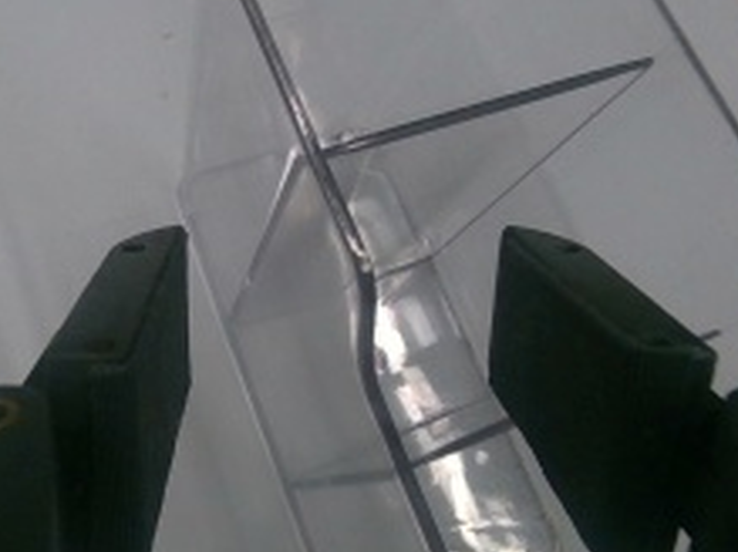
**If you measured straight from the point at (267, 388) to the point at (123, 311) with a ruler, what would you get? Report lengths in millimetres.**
Best guess: 105 mm.

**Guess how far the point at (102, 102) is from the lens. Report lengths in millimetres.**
191 mm.

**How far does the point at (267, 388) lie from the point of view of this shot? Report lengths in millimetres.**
Roughly 177 mm.

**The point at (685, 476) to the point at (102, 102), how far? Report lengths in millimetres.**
Just about 168 mm.

